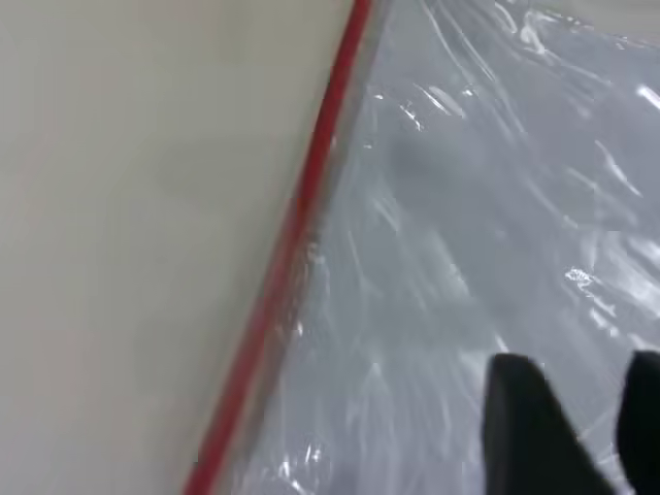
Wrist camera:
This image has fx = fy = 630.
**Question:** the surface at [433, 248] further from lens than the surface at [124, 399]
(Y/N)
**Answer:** Y.

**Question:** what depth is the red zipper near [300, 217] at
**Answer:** Around 11 in.

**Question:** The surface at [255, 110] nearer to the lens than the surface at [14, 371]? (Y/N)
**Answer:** N.

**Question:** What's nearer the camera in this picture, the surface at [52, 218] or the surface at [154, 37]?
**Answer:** The surface at [52, 218] sits closer.

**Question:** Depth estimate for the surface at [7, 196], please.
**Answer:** The depth is 11 in.

